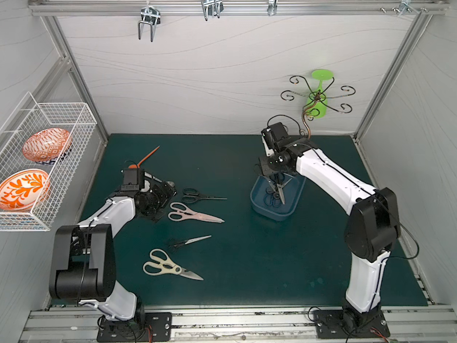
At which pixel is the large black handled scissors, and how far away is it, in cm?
(190, 196), 103.0 cm
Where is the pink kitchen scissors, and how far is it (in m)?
(179, 212), 0.984 m
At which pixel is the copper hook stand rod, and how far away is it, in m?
(313, 108), 0.953 m
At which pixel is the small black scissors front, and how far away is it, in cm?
(174, 245), 90.5 cm
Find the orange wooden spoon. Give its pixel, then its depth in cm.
(149, 155), 115.9 cm
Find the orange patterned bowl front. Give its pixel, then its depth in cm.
(22, 190), 64.6 cm
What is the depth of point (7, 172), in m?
0.662
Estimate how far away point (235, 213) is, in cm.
98.2
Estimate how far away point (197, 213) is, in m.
0.983
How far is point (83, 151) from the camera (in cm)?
74.6
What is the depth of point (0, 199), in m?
0.599
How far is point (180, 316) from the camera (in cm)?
78.2
